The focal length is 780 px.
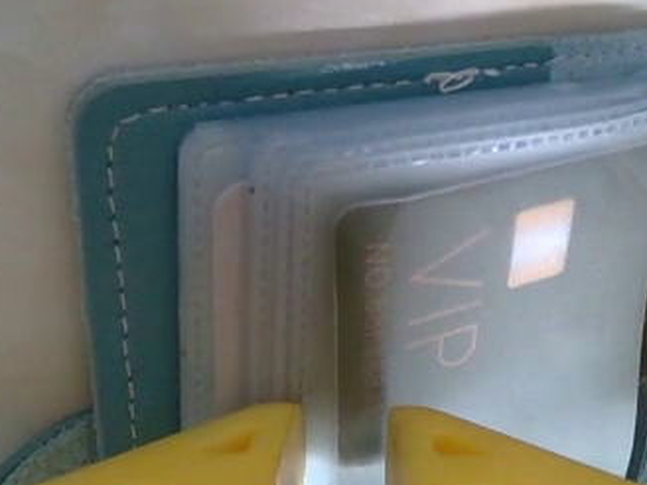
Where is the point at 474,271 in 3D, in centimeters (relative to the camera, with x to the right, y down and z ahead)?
(1.8, 0.3, 9.2)

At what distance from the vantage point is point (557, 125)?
0.089 metres

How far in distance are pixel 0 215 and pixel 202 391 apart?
2.9cm

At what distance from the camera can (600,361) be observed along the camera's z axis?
0.365ft

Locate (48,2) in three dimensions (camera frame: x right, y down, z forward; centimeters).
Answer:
(-2.5, -2.2, 7.0)

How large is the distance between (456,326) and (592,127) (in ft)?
0.095

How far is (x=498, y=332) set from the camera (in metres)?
0.099

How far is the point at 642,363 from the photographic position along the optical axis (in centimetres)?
11.6

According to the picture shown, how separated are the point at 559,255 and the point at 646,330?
0.026 meters

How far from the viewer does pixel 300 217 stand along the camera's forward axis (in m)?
0.080

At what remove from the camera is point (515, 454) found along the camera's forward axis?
3.11 inches

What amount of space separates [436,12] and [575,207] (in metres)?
0.029

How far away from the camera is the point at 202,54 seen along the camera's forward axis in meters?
0.079

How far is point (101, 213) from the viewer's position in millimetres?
79

